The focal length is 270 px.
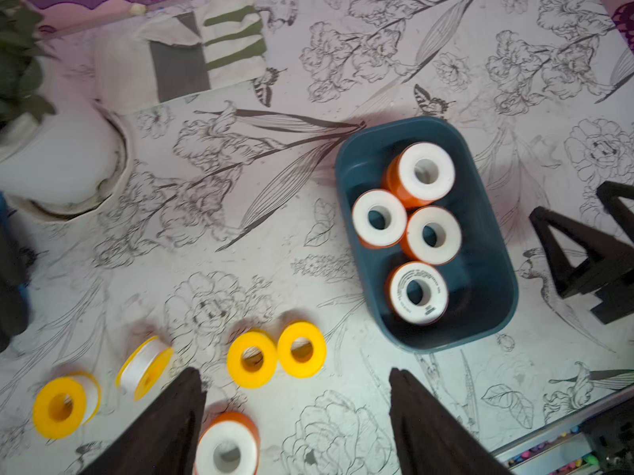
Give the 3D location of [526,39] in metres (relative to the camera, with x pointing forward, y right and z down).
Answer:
(0.441, 0.329, -0.294)

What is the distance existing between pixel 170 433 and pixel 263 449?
30.7 cm

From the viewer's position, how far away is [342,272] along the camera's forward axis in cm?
35.8

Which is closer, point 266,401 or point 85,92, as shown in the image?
point 266,401

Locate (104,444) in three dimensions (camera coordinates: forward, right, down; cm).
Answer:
(30.1, -25.1, 22.9)

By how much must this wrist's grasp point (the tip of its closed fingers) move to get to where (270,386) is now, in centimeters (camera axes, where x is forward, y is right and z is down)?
(23.2, -5.2, 12.2)

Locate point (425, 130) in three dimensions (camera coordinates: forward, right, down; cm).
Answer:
(33.9, 13.3, -12.4)

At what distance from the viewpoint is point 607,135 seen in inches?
16.76

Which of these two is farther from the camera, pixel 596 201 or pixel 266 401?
pixel 596 201

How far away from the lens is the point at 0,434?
291mm

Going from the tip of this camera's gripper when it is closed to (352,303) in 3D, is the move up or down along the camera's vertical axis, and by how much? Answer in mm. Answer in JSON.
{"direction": "down", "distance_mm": 32}

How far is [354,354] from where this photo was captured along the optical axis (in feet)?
1.126

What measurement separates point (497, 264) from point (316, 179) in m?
0.238

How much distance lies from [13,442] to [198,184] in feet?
1.176

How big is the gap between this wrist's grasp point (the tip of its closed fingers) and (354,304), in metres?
0.264

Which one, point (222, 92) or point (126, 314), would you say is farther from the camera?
point (222, 92)

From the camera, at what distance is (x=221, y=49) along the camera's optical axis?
380 mm

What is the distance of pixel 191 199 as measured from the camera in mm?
354

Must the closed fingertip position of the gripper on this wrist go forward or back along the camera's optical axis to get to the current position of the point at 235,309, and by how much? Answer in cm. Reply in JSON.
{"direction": "forward", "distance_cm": 24.2}

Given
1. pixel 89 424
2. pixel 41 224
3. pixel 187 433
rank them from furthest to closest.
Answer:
pixel 41 224
pixel 89 424
pixel 187 433

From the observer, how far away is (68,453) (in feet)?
0.970

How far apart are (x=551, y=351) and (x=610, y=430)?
90 millimetres

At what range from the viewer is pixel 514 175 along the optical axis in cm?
40.2

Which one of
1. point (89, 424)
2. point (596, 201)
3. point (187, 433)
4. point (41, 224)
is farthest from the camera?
point (596, 201)

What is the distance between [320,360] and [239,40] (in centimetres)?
42.8

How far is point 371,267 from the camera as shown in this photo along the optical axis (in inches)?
14.07

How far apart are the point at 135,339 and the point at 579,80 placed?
28.65 inches
